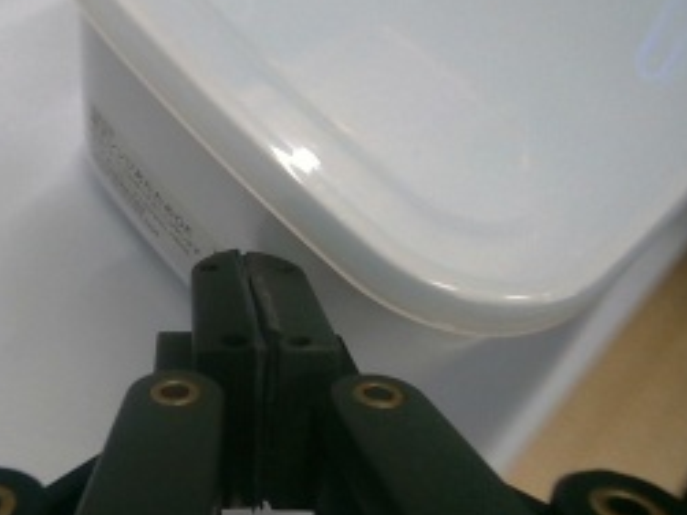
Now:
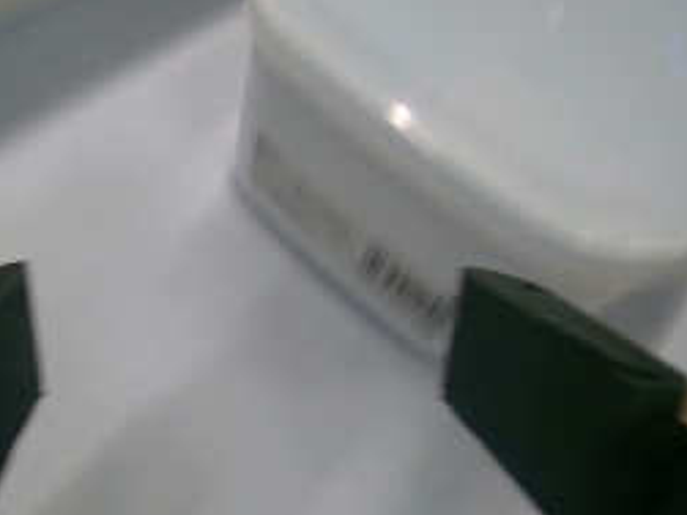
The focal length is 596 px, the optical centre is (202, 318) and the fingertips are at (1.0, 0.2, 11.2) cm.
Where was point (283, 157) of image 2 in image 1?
[118, 137]
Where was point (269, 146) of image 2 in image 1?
[105, 123]
